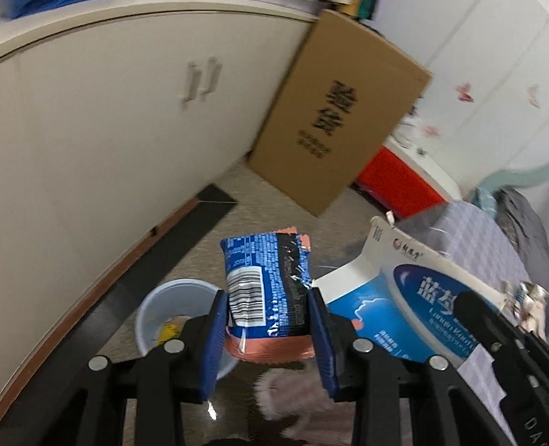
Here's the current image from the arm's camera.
the small pale blue trash bin at pixel [163, 308]–the cream cabinet at pixel [75, 152] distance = 0.459 metres
the point at [406, 51] depth from viewpoint = 1.113 metres
the small pale blue trash bin at pixel [163, 308] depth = 0.625 metres
the point at [146, 168] z distance from camera = 0.575 metres
straight-line distance the tall cardboard box at pixel [340, 110] to the red bin at pixel [395, 186] = 0.653 metres
far object the red bin at pixel [395, 186] vs the point at [309, 174] = the red bin at pixel [395, 186]
